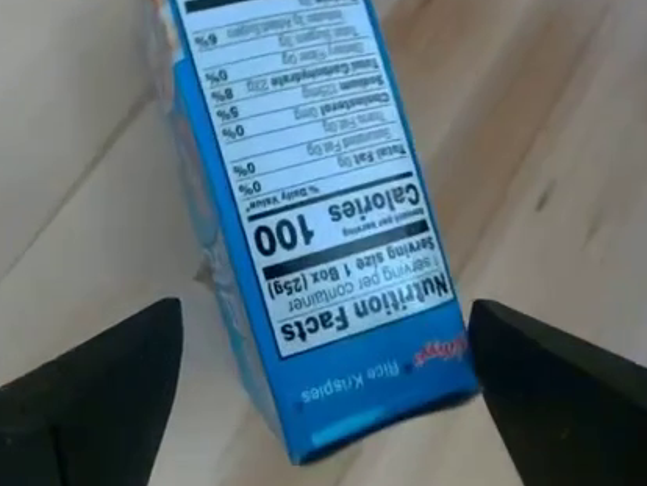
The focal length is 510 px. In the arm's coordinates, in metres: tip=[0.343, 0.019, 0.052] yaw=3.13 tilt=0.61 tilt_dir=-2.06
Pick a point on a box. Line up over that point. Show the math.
Box: pixel (314, 219)
Spot straight below the gripper: (328, 321)
Gap right in the image: about -0.012 m
Gap up in the image: about 0.017 m
Image right, in the arm's axes = (cos(yaw), sin(yaw)) = (cos(3.13), sin(3.13)) = (-1.000, 0.012)
Image up, in the arm's axes = (-sin(yaw), cos(yaw)) = (-0.012, -1.000)
Move = gap right * image right + gap up * image up = -0.012 * (-1.000, 0.012) + 0.017 * (-0.012, -1.000) = (0.012, -0.017) m
New position = tip + move = (0.343, 0.019) + (0.012, -0.017) = (0.355, 0.002) m
Distance to move = sqrt(0.012^2 + (-0.017)^2) = 0.021 m
Lined up already (within 0.02 m)? 0.021 >= 0.02, so no
